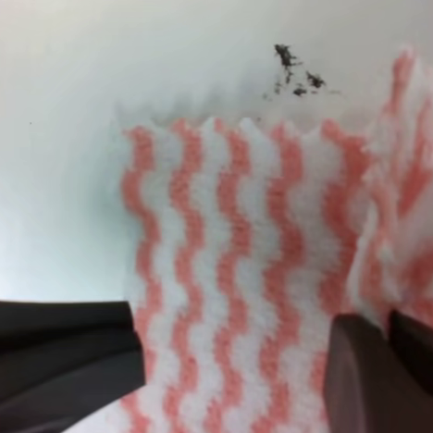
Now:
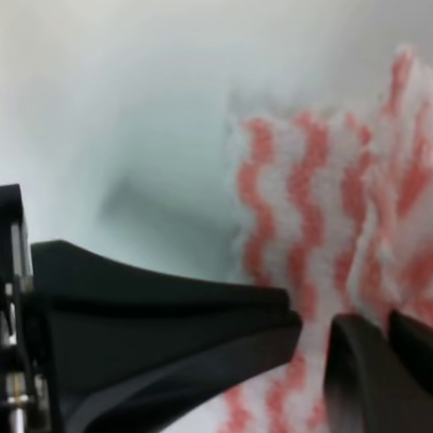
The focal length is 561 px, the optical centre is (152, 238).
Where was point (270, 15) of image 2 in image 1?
[163, 21]
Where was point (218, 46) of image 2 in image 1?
[117, 55]
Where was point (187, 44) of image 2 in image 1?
[88, 54]
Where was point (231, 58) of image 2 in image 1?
[130, 67]
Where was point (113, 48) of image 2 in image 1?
[19, 61]
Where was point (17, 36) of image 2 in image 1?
out of view
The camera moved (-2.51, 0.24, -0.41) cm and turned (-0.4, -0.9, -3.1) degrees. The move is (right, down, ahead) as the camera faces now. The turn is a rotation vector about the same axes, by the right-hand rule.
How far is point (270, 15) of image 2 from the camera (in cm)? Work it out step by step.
In image 1: (163, 21)
Lens distortion: small
Corrected for the turn = (163, 21) rotated by (0.4, 0.9, 3.1) degrees = (184, 18)
Shift in x = 184 − 270 = -86 px
Pixels from centre = 184 − 152 = 32 px
Depth = (focal length × move right − pixels from centre × move ahead) / shift = (561 × (-2.51) − 32 × (-0.41)) / (-86) = (-1408.11 − (-13.12)) / (-86) = -1394.99 / (-86) = 16.2 cm
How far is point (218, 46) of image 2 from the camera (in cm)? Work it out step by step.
In image 1: (117, 55)
Lens distortion: small
Corrected for the turn = (117, 55) rotated by (0.4, 0.9, 3.1) degrees = (136, 49)
Shift in x = 136 − 218 = -82 px
Pixels from centre = 136 − 152 = -16 px
Depth = (focal length × move right − pixels from centre × move ahead) / shift = (561 × (-2.51) − (-16) × (-0.41)) / (-82) = (-1408.11 − 6.56) / (-82) = -1414.67 / (-82) = 17.3 cm
